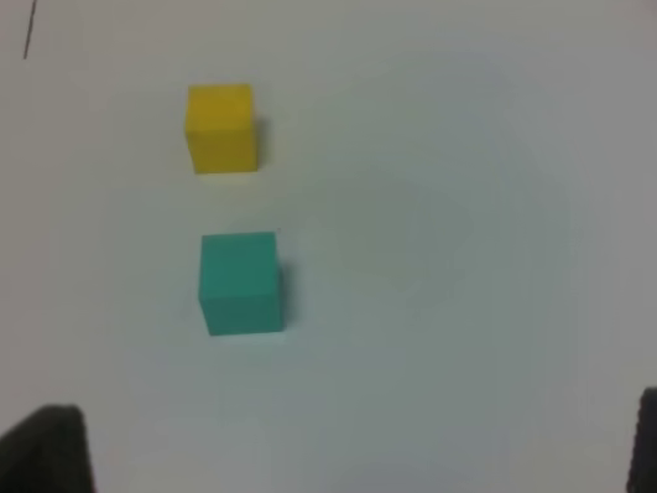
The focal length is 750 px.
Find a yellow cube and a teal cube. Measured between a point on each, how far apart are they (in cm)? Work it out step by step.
Yellow cube: at (222, 128), depth ≈ 44.8 cm
Teal cube: at (240, 281), depth ≈ 37.4 cm
Difference in the image plane ≈ 9.0 cm
Depth difference = 44.8 - 37.4 = 7.4 cm
Distance = √(difference in the image plane² + depth difference²) = √(9.0² + 7.4²) = 11.7 cm
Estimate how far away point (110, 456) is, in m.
0.36
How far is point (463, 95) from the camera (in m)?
0.53
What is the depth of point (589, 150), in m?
0.49
